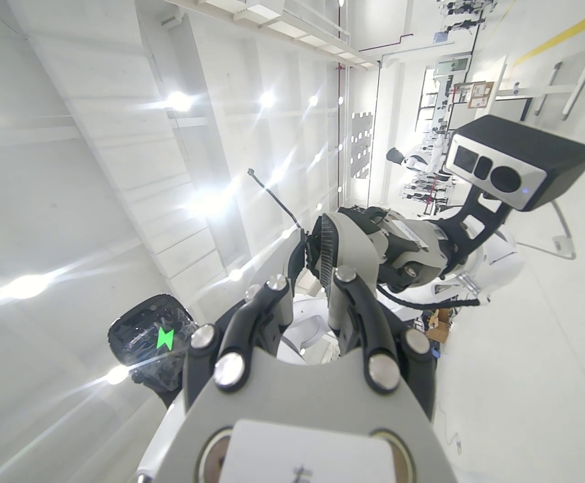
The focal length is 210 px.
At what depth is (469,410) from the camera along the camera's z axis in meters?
2.35

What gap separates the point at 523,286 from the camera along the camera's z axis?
191.1 cm

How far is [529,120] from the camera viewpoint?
8.027ft

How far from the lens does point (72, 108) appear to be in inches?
120.38

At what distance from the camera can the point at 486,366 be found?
7.332 ft

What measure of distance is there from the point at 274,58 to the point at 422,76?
4.40m

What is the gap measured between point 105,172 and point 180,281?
267.5cm

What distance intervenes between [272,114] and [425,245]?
20.790 feet

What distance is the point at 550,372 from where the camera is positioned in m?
1.36

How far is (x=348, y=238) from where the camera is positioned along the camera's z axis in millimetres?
104

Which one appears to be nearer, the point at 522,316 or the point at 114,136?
the point at 522,316

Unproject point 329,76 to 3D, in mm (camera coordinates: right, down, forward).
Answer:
(672, -5266, 7187)

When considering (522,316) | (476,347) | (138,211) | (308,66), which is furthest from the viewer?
(308,66)

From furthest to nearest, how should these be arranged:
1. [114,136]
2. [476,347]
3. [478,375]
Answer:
[114,136] → [476,347] → [478,375]

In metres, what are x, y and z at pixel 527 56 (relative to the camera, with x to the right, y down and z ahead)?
(2.997, -2.342, 2.793)

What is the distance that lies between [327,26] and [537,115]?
6676 millimetres

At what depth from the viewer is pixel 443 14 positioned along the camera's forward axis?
5.49 m

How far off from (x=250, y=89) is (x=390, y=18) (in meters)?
5.13

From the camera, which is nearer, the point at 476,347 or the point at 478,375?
the point at 478,375

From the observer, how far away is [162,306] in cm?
52.8

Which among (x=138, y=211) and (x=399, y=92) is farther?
(x=399, y=92)

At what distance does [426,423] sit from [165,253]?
18.148 feet

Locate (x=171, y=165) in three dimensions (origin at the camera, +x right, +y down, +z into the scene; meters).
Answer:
(-2.884, -1.244, 4.227)
